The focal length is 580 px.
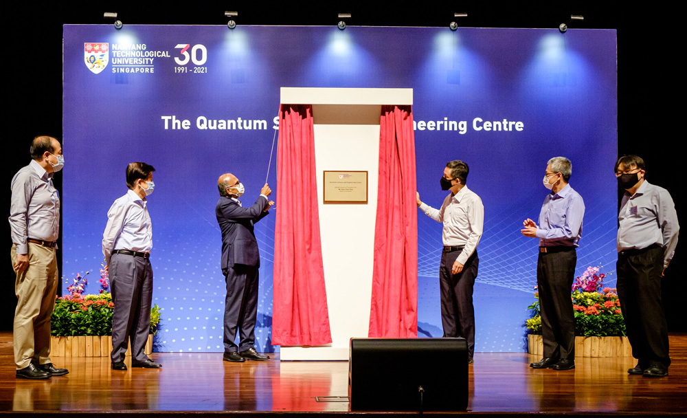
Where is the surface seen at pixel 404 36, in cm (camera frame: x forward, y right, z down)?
(663, 71, -199)

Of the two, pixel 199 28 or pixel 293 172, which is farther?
pixel 199 28

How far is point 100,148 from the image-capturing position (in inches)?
253

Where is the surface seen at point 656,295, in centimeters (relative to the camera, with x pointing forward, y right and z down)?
(452, 246, 68)

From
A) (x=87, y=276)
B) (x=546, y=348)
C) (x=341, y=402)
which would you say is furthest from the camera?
(x=87, y=276)

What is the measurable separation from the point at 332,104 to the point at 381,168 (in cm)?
73

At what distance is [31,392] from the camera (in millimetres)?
3713

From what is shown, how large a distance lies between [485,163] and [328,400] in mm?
4028

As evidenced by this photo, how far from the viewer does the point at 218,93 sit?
655 centimetres

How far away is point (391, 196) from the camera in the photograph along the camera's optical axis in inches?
206

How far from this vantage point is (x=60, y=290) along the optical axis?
25.0 feet

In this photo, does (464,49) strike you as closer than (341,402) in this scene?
No

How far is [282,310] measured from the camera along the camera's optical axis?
202 inches

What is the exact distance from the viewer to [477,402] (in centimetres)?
341

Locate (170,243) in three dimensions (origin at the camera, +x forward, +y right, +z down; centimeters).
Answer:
(648, -195, 38)

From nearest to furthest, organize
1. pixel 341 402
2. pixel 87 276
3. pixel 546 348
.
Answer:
1. pixel 341 402
2. pixel 546 348
3. pixel 87 276

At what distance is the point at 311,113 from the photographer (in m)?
5.30

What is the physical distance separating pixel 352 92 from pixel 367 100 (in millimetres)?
150

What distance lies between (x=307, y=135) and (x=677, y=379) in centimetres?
358

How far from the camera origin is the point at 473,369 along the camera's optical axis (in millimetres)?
4949

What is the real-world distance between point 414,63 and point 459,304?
2.92 meters

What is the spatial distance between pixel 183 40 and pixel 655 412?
18.9ft

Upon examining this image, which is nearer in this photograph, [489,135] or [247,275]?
[247,275]
